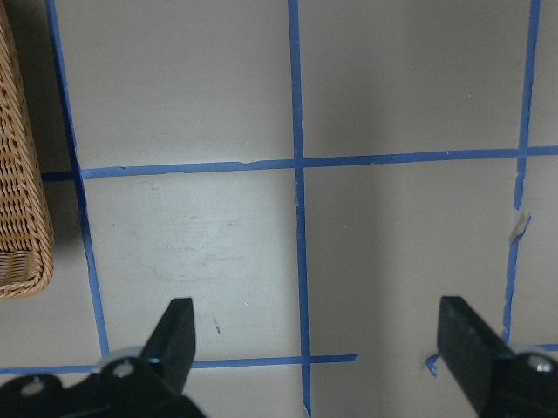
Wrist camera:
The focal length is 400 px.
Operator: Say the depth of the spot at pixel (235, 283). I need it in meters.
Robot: Looks like 0.454 meters.
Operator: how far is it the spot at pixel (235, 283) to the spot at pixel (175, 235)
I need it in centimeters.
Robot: That's roughly 8.6 centimeters.
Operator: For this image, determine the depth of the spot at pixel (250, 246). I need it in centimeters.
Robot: 44.7 centimeters or so.
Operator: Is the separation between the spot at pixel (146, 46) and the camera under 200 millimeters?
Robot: nope
